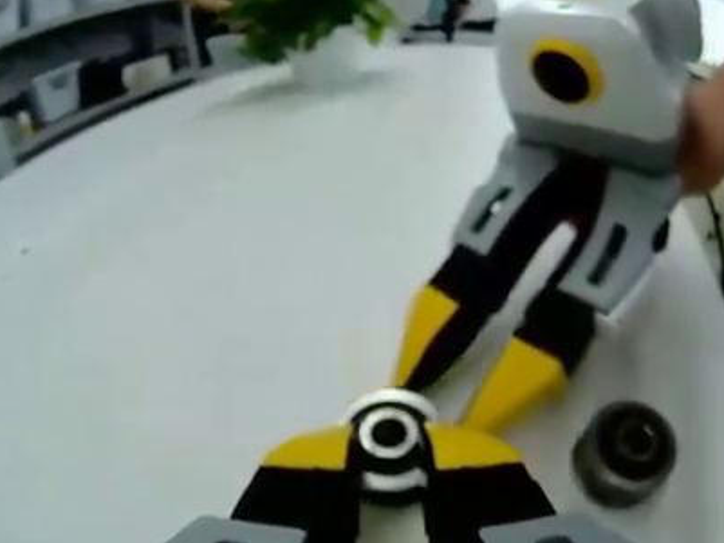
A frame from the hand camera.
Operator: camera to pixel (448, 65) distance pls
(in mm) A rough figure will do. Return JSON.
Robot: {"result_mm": 910}
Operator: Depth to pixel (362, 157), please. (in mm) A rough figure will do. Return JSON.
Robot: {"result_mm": 378}
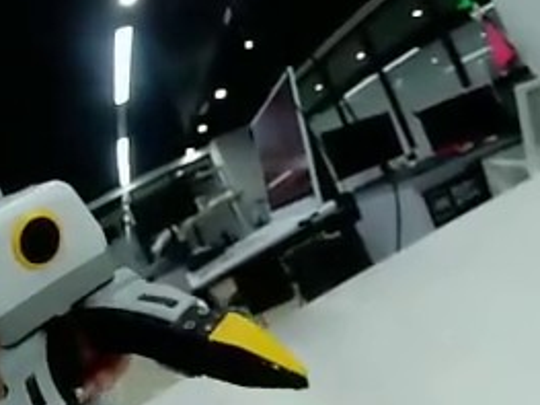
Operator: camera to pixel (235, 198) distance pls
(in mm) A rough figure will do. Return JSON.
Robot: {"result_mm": 4287}
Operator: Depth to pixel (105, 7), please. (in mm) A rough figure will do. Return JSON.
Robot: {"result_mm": 2568}
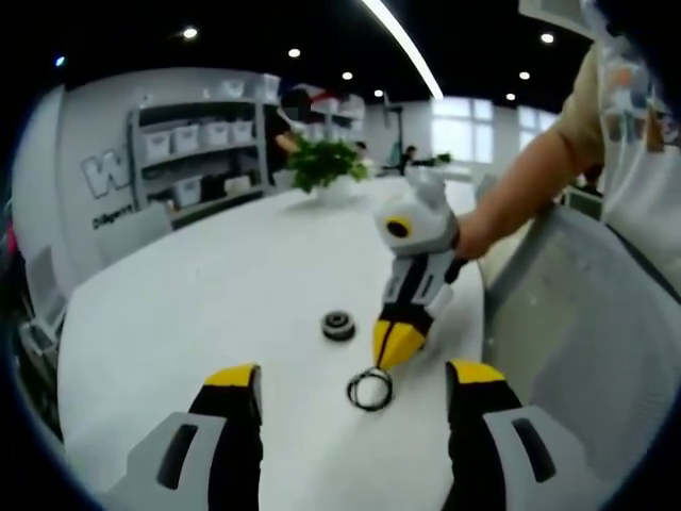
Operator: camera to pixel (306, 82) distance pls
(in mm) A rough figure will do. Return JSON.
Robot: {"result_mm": 3053}
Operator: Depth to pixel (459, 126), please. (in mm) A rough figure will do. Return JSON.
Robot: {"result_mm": 3897}
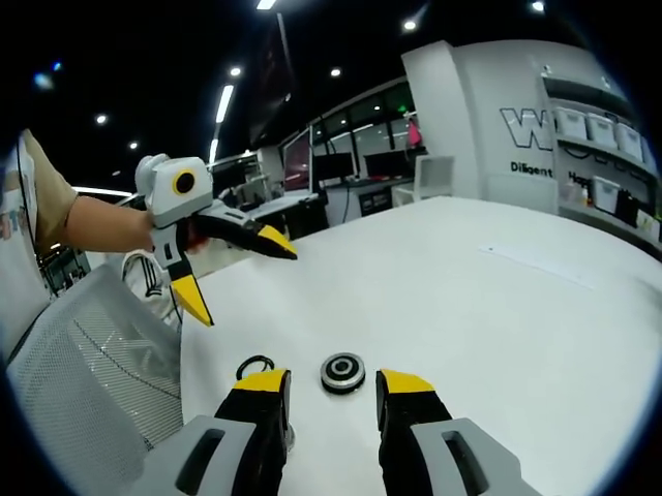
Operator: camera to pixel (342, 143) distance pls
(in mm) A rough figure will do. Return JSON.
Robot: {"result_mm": 4047}
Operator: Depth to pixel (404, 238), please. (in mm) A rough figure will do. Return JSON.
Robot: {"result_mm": 521}
